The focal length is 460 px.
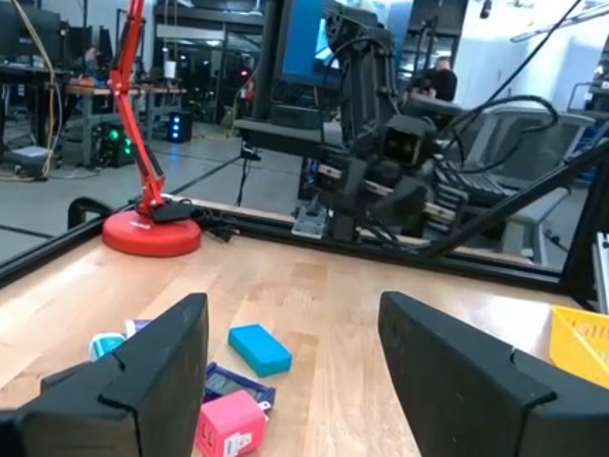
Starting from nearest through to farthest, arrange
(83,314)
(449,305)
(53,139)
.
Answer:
1. (83,314)
2. (449,305)
3. (53,139)

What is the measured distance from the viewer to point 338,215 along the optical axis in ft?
2.550

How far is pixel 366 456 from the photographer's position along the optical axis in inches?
13.56

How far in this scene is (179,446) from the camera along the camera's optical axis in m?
0.077

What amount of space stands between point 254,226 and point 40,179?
3.555 metres

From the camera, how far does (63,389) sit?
59mm

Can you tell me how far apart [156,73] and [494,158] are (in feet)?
13.135

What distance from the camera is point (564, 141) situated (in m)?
1.788

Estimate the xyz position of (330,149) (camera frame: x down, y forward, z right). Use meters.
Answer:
(-0.099, 0.584, 0.030)

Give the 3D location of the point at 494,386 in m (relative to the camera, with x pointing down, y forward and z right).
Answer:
(0.022, 0.067, 0.026)

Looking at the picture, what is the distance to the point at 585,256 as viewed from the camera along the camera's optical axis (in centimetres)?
73.3

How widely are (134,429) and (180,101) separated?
520.9 centimetres

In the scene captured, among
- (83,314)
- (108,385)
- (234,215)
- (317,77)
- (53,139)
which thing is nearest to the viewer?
(108,385)

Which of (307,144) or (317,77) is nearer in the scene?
(307,144)

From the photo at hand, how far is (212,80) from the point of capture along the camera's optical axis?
4.902 m

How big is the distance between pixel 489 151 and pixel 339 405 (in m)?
1.463

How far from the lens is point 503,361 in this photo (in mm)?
74

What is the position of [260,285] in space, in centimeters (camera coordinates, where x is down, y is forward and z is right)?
(7.4, 59.4, -5.9)

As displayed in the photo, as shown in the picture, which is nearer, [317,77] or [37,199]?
[317,77]

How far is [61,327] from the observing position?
422 millimetres

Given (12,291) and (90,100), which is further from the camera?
(90,100)

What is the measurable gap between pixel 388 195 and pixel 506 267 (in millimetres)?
364

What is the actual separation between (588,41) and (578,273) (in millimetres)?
4393
